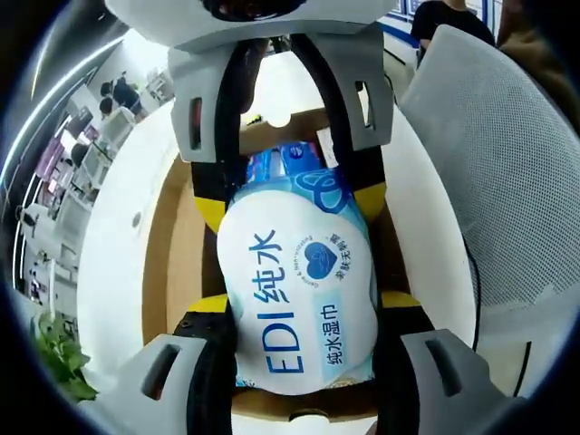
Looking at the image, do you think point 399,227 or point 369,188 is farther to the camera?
point 399,227

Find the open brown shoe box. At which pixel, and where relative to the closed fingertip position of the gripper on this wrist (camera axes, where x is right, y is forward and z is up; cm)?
(167, 245), offset (-19.6, 11.4, -0.1)

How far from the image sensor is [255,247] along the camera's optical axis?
9.1 centimetres

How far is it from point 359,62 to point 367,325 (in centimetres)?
11.8

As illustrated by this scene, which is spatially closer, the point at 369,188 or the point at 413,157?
the point at 369,188

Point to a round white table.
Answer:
(118, 199)

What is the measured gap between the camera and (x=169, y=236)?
246mm

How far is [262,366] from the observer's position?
0.239ft

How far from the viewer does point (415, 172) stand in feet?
0.77

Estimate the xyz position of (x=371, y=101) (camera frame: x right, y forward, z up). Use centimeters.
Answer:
(3.3, 7.3, 5.0)

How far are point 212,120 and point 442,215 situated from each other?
0.869ft

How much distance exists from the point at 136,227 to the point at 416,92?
0.64 meters

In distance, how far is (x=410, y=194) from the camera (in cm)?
22.4

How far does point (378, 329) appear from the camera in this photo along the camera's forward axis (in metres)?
0.07

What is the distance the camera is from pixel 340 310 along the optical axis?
0.255 feet

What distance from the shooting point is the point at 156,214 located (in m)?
0.24

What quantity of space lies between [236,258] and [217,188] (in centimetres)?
4.0

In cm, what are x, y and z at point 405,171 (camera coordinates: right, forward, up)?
(15.2, 23.9, 5.6)

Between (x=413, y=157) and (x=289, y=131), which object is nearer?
(x=289, y=131)
